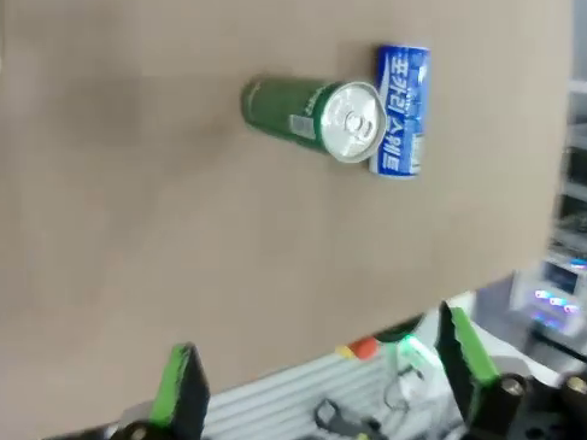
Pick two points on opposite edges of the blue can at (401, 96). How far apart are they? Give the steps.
Actual size: about 13.0 cm
Endpoints: (395, 178), (405, 45)
Apparent size = sqrt((405 - 395)^2 + (178 - 45)^2) = 133 px
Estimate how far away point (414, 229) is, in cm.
51.5
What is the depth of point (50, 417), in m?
0.349
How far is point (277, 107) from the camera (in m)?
0.309
